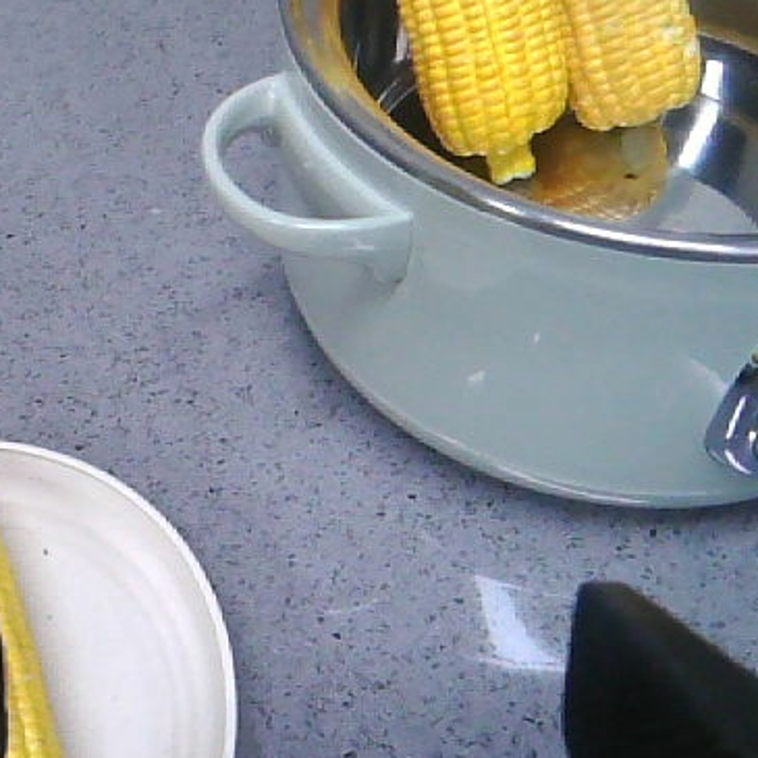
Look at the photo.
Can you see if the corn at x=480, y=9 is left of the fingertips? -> no
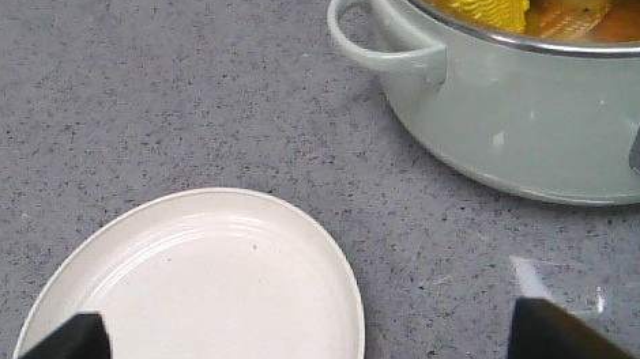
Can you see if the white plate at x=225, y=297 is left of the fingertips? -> yes
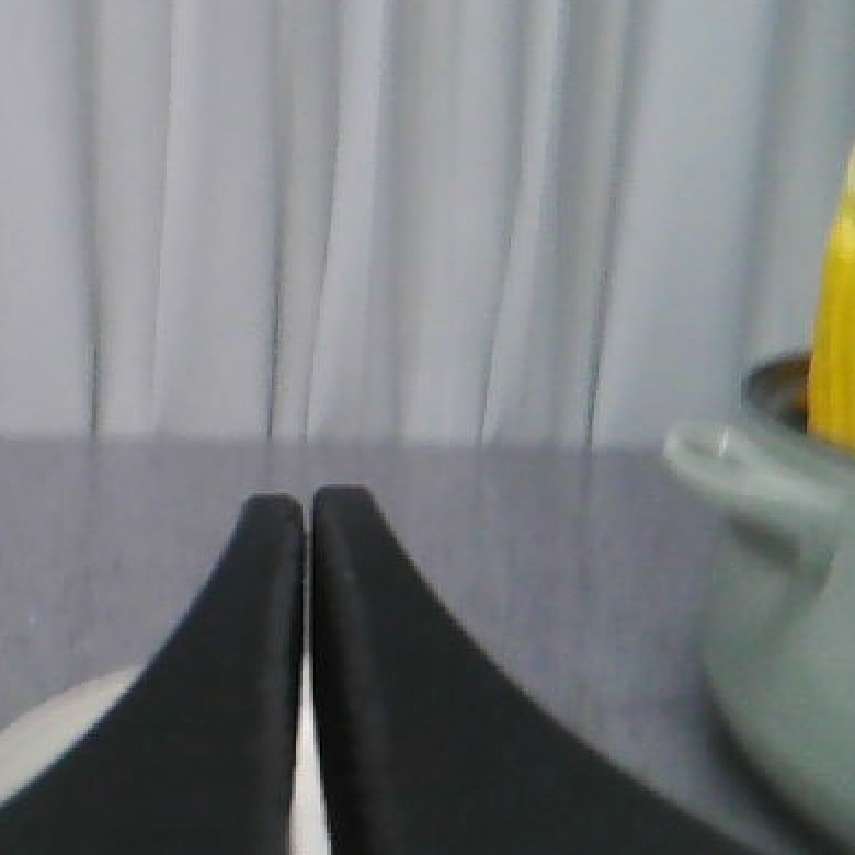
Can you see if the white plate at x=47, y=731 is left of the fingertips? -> yes
